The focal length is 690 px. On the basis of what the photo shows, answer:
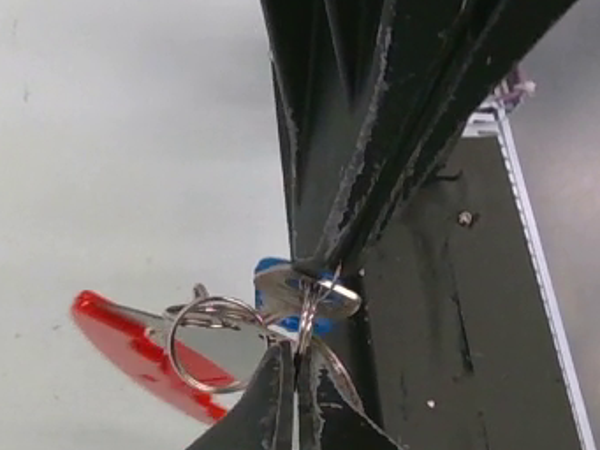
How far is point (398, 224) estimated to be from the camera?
0.448 meters

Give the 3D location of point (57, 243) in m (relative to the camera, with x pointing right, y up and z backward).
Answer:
(-0.142, -0.011, -0.402)

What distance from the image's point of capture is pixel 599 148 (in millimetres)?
516

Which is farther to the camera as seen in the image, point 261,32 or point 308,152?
point 261,32

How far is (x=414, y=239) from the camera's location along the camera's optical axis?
17.50 inches

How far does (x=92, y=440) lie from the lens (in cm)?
34.9

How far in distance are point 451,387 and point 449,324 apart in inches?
1.60

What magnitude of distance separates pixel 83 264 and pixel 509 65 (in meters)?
0.324

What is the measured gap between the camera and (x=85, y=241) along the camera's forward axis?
40.6 centimetres

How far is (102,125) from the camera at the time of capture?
1.479 feet

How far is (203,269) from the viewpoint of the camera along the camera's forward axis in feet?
1.350

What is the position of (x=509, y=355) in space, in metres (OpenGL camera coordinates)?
(0.128, -0.080, -0.414)

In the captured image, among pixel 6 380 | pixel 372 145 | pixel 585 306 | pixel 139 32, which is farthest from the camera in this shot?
pixel 139 32

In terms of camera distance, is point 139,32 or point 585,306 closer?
point 585,306

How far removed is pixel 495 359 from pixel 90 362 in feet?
0.775

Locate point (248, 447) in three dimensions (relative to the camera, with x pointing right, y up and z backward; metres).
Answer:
(-0.007, -0.030, -0.090)

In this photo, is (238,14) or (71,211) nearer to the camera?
(71,211)

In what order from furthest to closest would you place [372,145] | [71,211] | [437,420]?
[71,211] > [437,420] > [372,145]

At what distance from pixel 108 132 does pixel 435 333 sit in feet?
0.797

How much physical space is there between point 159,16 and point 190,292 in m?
0.220

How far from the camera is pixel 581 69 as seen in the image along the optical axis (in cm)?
55.6

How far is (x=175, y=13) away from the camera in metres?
0.512

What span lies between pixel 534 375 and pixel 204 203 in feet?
0.751
